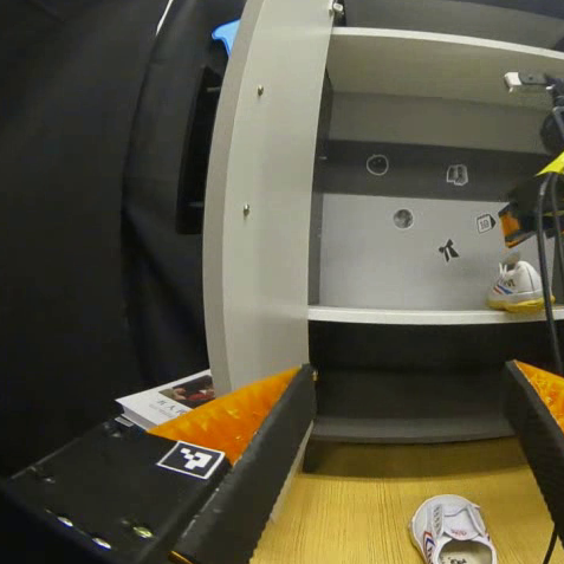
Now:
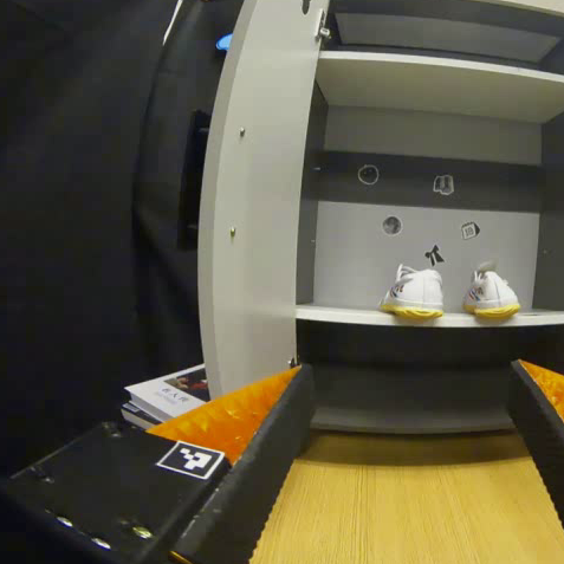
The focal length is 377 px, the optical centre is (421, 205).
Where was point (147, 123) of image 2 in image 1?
[139, 115]
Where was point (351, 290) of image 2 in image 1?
[362, 289]
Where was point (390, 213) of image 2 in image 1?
[401, 205]
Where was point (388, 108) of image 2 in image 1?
[397, 95]
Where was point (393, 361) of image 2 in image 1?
[408, 364]
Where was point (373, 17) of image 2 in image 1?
out of view
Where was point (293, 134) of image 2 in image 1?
[306, 114]
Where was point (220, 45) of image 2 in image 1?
[216, 35]
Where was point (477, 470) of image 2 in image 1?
[505, 476]
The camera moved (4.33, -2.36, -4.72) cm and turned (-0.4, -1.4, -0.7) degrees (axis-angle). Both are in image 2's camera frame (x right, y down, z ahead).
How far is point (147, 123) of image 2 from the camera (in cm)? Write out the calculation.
Match in image 1: (139, 115)
Lens distortion: too large to triangulate
Estimated depth ≈ 81.8 cm
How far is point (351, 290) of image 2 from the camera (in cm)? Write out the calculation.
Match in image 1: (362, 289)
Lens distortion: too large to triangulate
Estimated depth ≈ 78.7 cm
